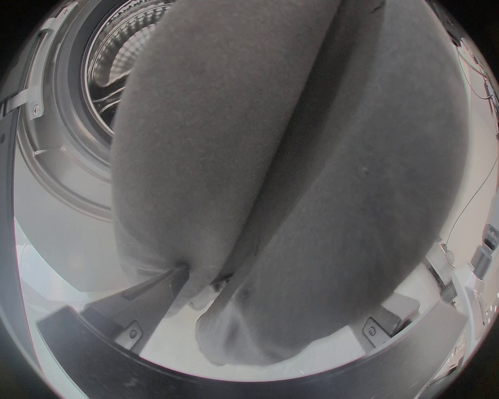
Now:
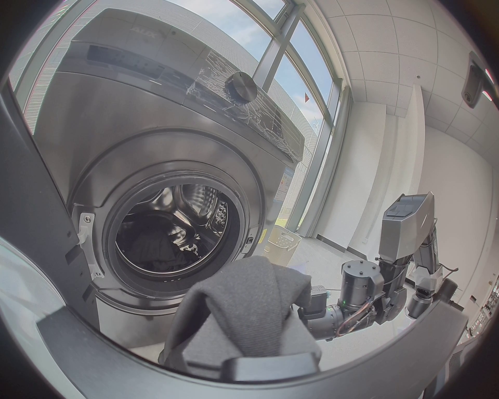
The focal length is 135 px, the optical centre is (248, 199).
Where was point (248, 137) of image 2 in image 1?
out of view
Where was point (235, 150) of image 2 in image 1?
out of view
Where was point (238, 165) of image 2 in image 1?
out of view
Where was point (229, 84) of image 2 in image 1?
out of view
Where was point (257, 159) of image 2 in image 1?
out of view
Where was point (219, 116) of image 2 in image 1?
out of view
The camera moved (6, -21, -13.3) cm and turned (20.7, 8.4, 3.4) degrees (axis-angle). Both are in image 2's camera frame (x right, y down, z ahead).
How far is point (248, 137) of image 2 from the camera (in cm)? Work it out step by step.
Same point in image 1: out of view, so can't triangulate
Depth: about 25.8 cm
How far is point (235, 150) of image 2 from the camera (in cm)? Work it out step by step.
Same point in image 1: out of view, so can't triangulate
Depth: about 25.5 cm
